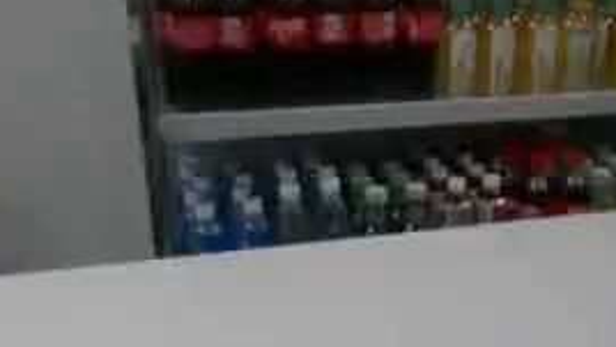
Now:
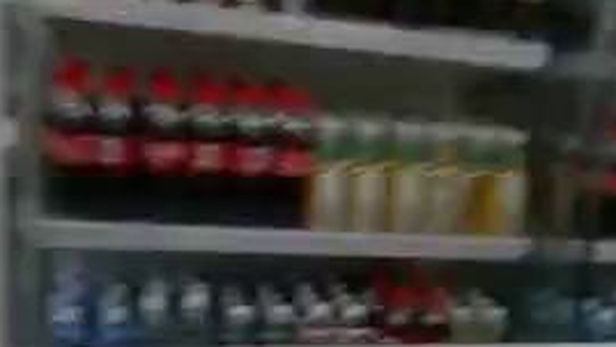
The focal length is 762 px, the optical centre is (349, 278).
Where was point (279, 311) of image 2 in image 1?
[412, 188]
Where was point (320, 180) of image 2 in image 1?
[450, 43]
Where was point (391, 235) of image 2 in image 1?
[528, 97]
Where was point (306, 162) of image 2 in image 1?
[434, 24]
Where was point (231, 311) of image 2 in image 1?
[366, 192]
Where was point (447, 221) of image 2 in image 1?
[584, 76]
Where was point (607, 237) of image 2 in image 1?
out of view
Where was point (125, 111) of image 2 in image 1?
out of view
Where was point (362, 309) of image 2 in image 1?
[496, 179]
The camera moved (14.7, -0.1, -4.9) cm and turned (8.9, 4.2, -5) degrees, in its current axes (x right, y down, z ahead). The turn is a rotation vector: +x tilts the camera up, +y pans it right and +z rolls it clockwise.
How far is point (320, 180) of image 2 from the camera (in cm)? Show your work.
Match in image 1: (450, 43)
Lens distortion: small
Corrected for the turn = (450, 43) rotated by (-8.9, -4.2, 5) degrees = (405, 176)
Shift in x = 405 - 320 = 85 px
Pixels from centre = 405 - 349 = 56 px
Depth = (focal length * move right - pixels from centre * move ahead) / shift = (762 * 14.7 - 56 * (-4.9)) / 85 = (11201.4 - (-274.4)) / 85 = 11475.8 / 85 = 135.0 cm
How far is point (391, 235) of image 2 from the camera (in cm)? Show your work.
Match in image 1: (528, 97)
Lens distortion: small
Corrected for the turn = (528, 97) rotated by (-8.9, -4.2, 5) degrees = (476, 233)
Shift in x = 476 - 391 = 85 px
Pixels from centre = 476 - 349 = 127 px
Depth = (focal length * move right - pixels from centre * move ahead) / shift = (762 * 14.7 - 127 * (-4.9)) / 85 = (11201.4 - (-622.3)) / 85 = 11823.7 / 85 = 139.1 cm
